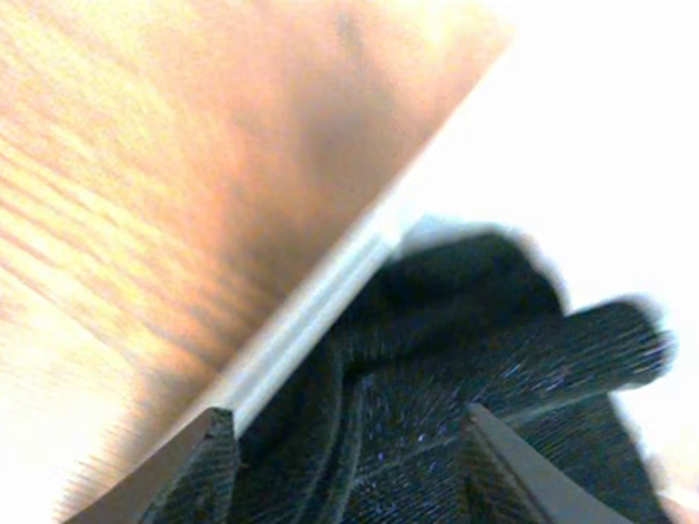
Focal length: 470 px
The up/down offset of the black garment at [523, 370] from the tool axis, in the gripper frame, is 2.7 in down.
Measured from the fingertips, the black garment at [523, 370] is 5.9 in away.
